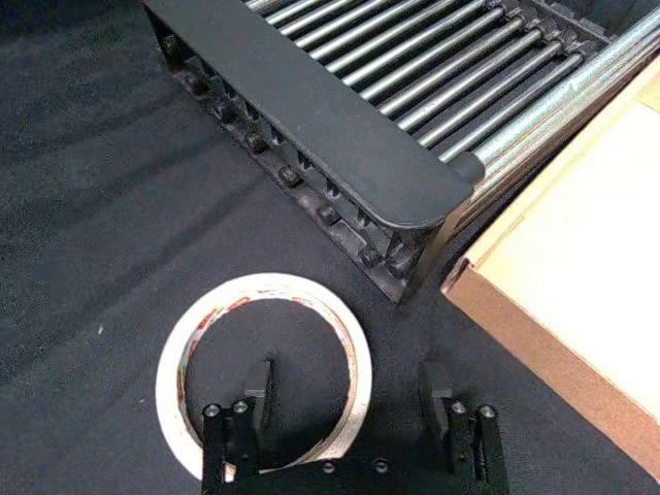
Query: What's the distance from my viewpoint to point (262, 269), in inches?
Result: 8.2 inches.
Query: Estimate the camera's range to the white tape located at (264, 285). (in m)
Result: 0.194 meters.
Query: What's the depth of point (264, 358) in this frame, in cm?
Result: 18.7 centimeters.
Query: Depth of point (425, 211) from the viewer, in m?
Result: 0.119 meters.
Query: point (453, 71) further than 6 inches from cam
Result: Yes.
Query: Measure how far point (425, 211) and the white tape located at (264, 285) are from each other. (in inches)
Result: 3.9 inches.
